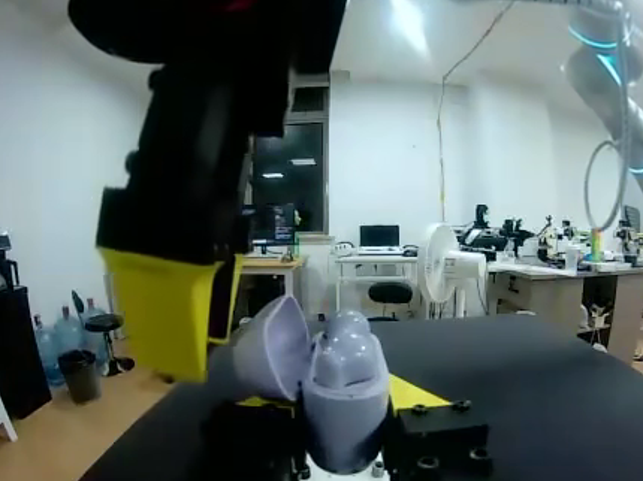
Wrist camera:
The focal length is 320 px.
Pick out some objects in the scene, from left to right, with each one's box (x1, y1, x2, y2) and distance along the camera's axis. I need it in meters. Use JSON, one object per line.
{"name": "black stool", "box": [84, 314, 135, 376], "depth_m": 1.626}
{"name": "black computer monitor", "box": [242, 203, 296, 246], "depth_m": 2.371}
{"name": "black computer monitor", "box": [359, 226, 399, 246], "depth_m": 2.530}
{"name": "black stool", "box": [368, 281, 413, 321], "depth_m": 1.982}
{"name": "white electric fan", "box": [417, 224, 486, 317], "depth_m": 1.195}

